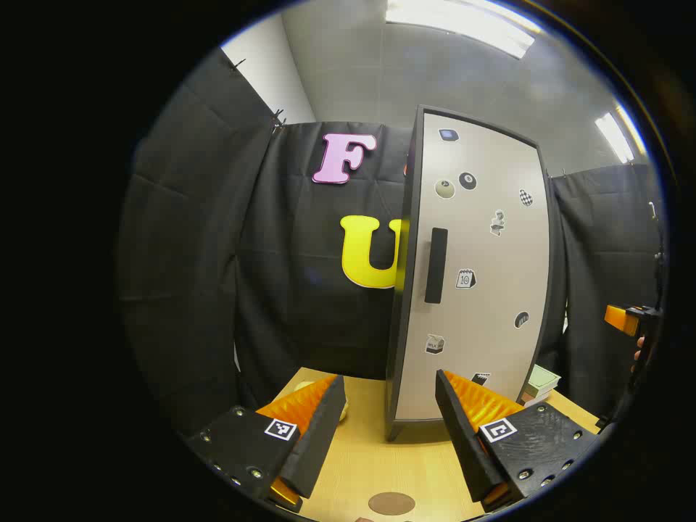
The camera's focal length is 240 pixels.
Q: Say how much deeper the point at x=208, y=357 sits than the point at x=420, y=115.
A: 0.35 meters.
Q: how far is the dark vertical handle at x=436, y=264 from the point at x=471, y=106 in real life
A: 2.00 meters.
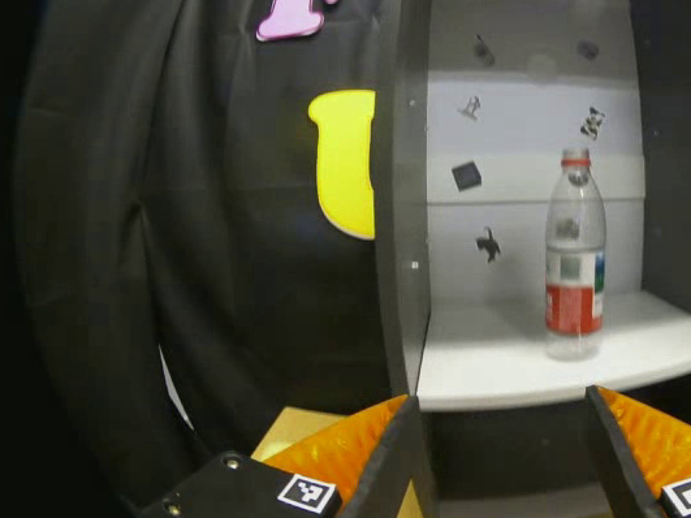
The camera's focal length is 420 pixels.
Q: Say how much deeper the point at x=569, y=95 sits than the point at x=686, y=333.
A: 0.16 meters.
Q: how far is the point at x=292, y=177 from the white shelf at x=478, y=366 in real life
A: 0.57 meters.
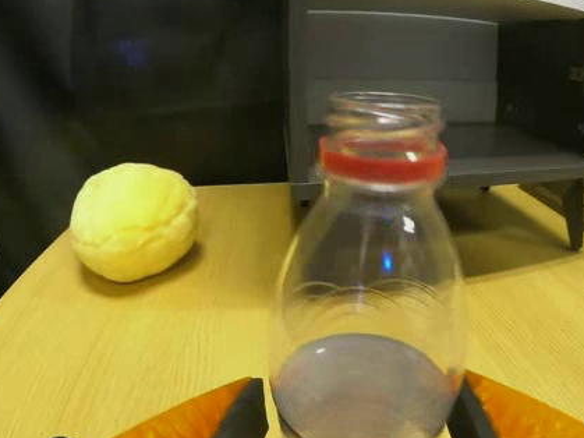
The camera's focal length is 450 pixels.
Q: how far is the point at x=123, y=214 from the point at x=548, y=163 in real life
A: 0.43 meters.
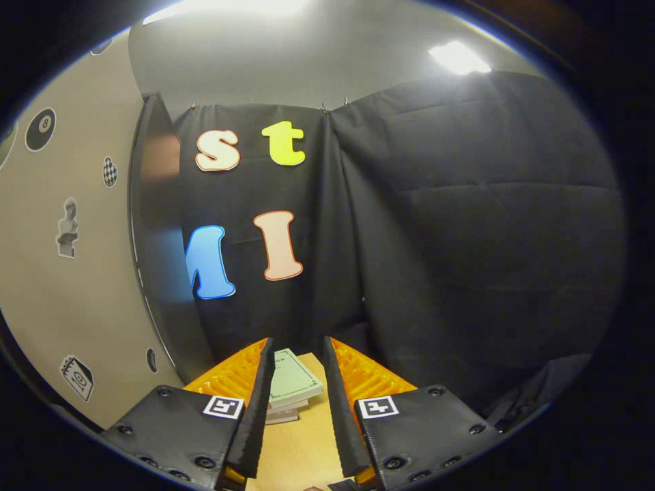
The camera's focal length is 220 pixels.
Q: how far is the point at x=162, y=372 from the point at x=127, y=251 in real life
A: 0.23 meters.
